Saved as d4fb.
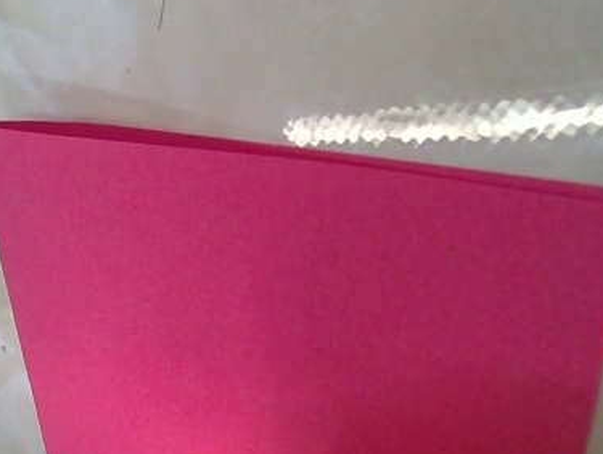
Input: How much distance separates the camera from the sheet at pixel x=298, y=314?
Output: ~8.2cm.
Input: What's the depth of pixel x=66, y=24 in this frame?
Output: ~9.6cm.
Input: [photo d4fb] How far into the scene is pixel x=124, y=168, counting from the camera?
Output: ~9.2cm.
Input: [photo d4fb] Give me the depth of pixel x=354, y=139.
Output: ~7.2cm.
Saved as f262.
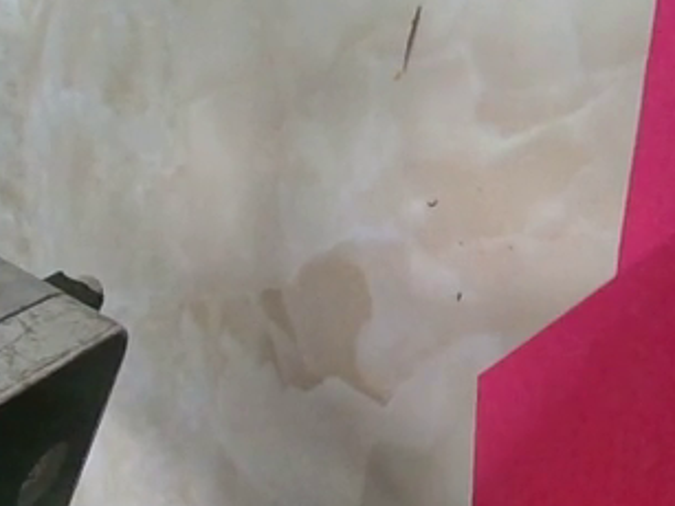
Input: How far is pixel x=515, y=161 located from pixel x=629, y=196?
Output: ~2.2cm.
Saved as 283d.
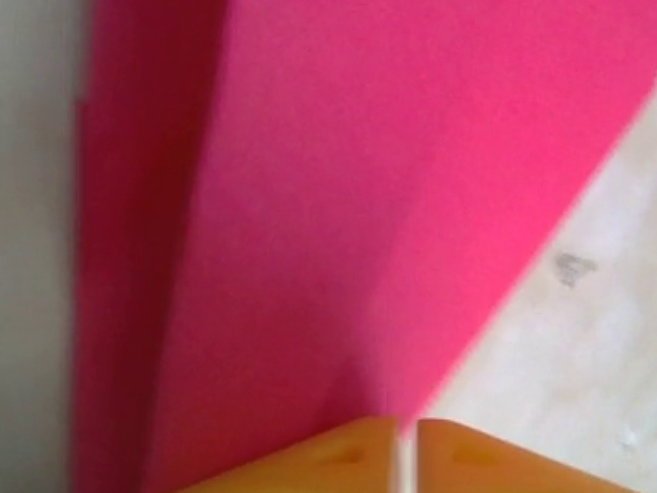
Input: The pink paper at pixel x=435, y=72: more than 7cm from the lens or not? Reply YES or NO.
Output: YES.
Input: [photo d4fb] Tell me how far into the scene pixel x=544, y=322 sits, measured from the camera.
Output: ~6.4cm.
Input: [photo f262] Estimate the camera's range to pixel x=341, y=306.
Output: ~16.0cm.
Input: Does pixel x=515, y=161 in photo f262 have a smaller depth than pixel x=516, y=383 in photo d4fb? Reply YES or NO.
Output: NO.
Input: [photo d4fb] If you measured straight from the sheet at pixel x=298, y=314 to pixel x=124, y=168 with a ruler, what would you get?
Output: ~3.3cm.
